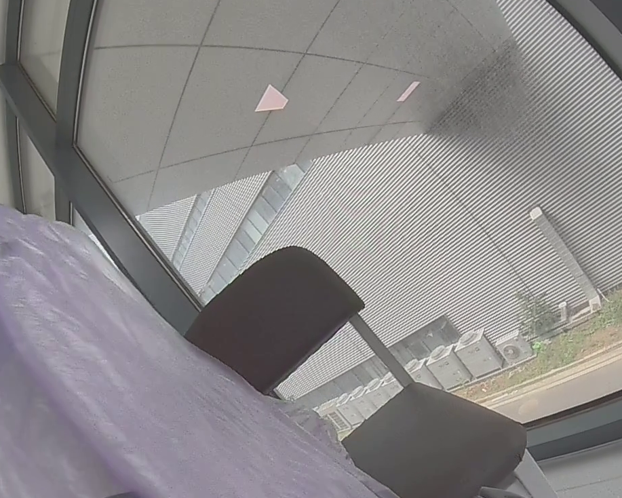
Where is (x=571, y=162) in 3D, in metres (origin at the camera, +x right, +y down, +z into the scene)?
(0.484, -0.182, 0.577)

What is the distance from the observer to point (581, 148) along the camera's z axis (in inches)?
22.05

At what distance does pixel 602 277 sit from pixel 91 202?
1.781 m

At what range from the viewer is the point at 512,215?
664 millimetres

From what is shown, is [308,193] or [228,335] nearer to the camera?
[228,335]

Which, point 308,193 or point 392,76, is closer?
point 392,76

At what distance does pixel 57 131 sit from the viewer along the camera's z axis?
147.2cm

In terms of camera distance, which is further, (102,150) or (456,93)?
(102,150)

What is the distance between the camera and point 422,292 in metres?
0.834

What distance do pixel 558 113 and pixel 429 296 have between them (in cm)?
48.5

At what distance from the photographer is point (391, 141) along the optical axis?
2.641 feet

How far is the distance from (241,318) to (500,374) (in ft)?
2.118

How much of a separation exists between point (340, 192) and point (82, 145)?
1350 mm

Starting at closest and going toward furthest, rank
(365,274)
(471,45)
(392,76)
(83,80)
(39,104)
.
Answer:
(471,45)
(392,76)
(365,274)
(83,80)
(39,104)

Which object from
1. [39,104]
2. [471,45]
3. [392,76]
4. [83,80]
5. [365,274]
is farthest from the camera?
[39,104]

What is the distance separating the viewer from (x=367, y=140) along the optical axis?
81.7 cm

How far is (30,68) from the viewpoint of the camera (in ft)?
5.651

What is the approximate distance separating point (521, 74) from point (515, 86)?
2.7 centimetres

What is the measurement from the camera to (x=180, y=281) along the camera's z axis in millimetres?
1392

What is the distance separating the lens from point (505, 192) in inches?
26.34

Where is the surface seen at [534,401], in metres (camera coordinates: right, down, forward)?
(0.559, 0.353, 0.721)

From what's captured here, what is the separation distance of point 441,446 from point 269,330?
1.261ft

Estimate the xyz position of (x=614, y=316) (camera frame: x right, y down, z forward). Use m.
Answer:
(0.649, 0.112, 0.598)
